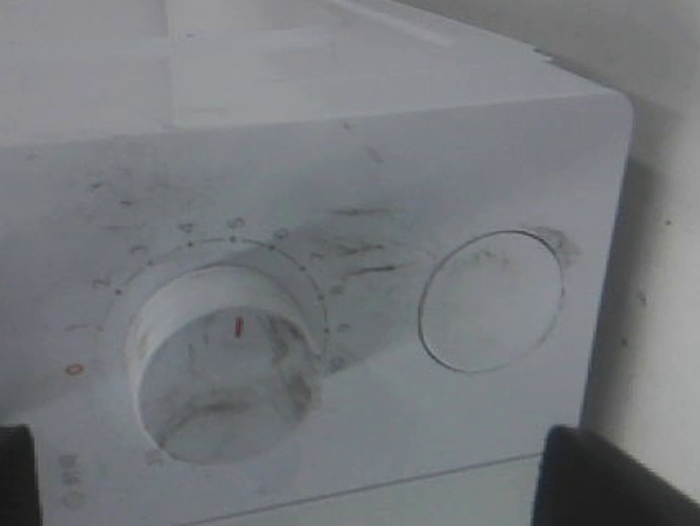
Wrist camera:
depth at the spot at (494, 391) = 20 cm
depth at the spot at (101, 35) = 23 cm
depth at the spot at (130, 343) = 16 cm
depth at the spot at (654, 483) = 10 cm
depth at the spot at (527, 251) = 18 cm
